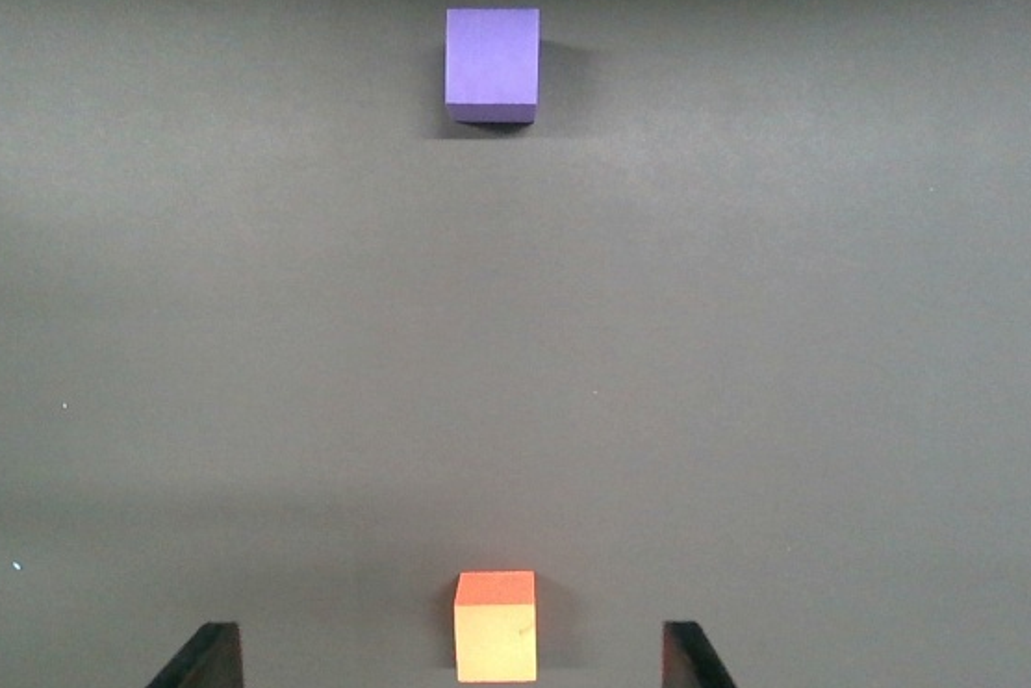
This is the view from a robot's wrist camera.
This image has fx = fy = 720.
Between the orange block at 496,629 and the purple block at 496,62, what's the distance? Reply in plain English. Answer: About 40.0 cm, straight-line.
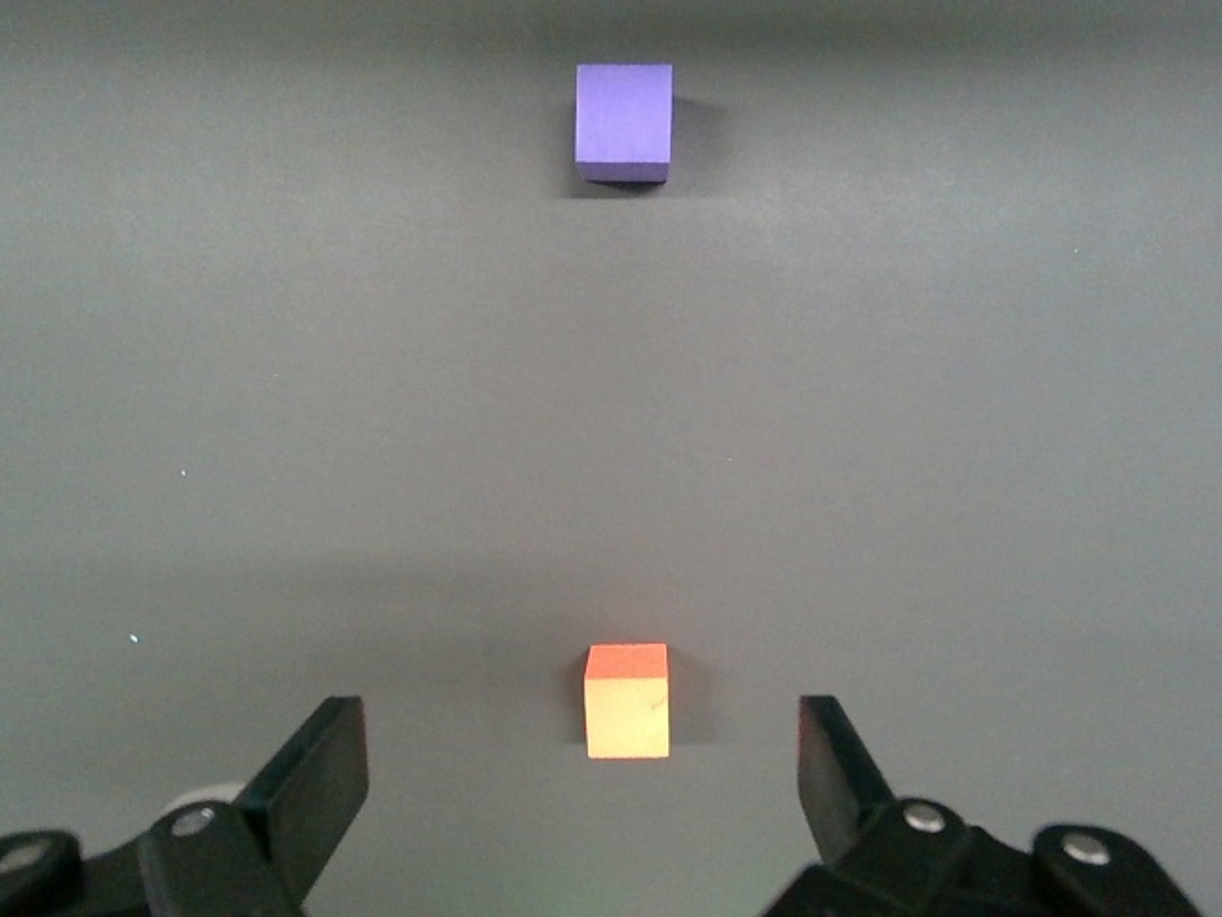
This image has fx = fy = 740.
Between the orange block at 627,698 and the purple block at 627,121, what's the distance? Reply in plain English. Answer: About 39.5 cm, straight-line.
